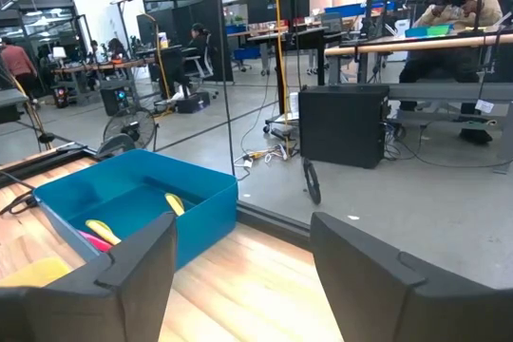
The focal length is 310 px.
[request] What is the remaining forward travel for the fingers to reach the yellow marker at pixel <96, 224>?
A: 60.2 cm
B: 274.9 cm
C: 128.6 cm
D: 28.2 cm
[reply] D
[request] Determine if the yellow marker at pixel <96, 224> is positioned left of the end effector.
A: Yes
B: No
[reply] A
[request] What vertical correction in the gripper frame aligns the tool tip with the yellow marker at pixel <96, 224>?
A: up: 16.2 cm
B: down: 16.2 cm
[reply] B
